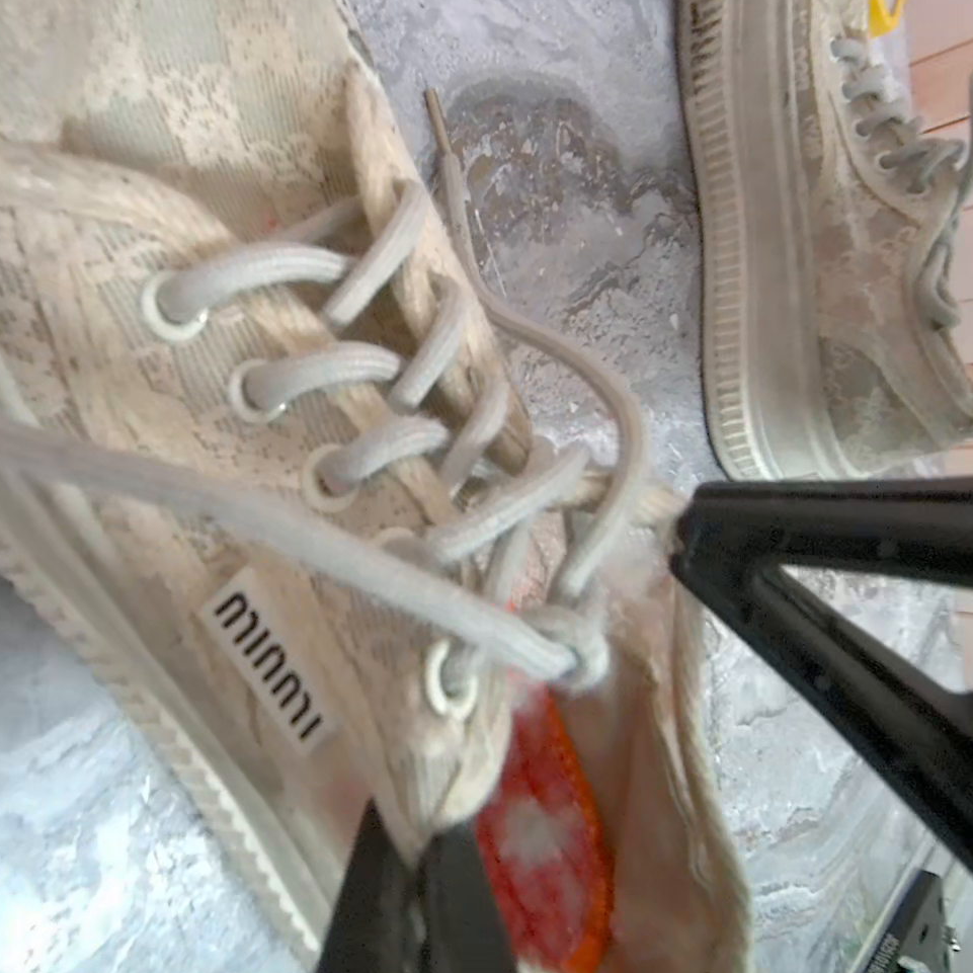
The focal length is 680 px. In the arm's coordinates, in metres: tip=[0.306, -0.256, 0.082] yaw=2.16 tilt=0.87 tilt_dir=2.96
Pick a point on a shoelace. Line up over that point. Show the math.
Shoelace: pixel (919, 157)
Where the gripper would land: (215, 711)
Error right in the image ~ 0.228 m
Error up in the image ~ 0.160 m
Image right, in the arm's axes = (cos(yaw), sin(yaw)) = (cos(2.16), sin(2.16)) = (-0.556, 0.831)
Image up, in the arm's axes = (-sin(yaw), cos(yaw)) = (-0.831, -0.556)
Move = error right * image right + error up * image up = 0.228 * (-0.556, 0.831) + 0.160 * (-0.831, -0.556) = (-0.260, 0.101) m
New position = tip + move = (0.306, -0.256) + (-0.260, 0.101) = (0.046, -0.155) m
Length of the move = sqrt((-0.260)**2 + 0.101**2) = 0.279 m
Lined up before the move (within 0.02 m)? 0.279 >= 0.02, so no
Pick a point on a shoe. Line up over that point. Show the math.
Shoe: pixel (831, 195)
Where the gripper would land: (215, 711)
Error right in the image ~ 0.200 m
Error up in the image ~ 0.145 m
Image right, in the arm's axes = (cos(yaw), sin(yaw)) = (cos(2.16), sin(2.16)) = (-0.556, 0.831)
Image up, in the arm's axes = (-sin(yaw), cos(yaw)) = (-0.831, -0.556)
Move = error right * image right + error up * image up = 0.200 * (-0.556, 0.831) + 0.145 * (-0.831, -0.556) = (-0.232, 0.086) m
New position = tip + move = (0.306, -0.256) + (-0.232, 0.086) = (0.074, -0.170) m
Length of the move = sqrt((-0.232)**2 + 0.086**2) = 0.247 m
Lined up before the move (within 0.02 m)? 0.247 >= 0.02, so no
